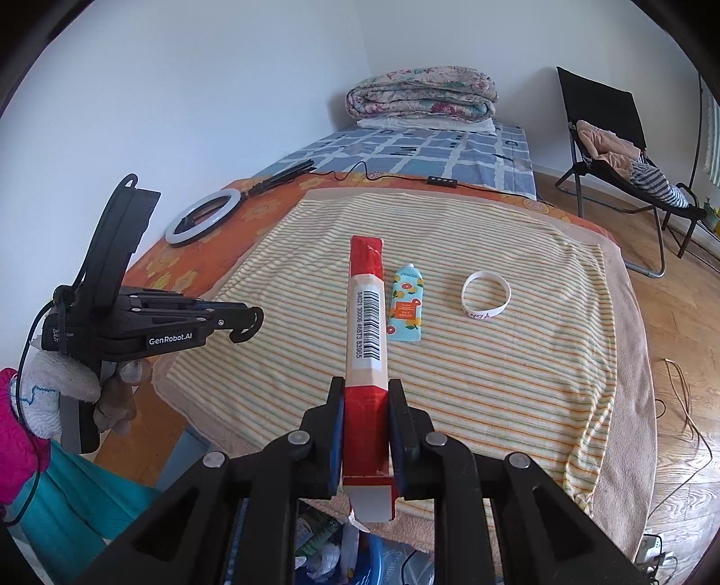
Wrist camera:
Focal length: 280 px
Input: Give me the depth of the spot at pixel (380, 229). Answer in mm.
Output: 442 millimetres
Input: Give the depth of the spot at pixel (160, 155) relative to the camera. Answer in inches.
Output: 23.1 inches
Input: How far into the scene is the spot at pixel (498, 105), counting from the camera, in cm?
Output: 117.9 centimetres
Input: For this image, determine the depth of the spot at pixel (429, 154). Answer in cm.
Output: 80.2 centimetres
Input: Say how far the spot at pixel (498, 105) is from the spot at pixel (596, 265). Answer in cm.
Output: 153.2 centimetres
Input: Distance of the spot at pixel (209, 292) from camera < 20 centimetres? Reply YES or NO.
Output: NO
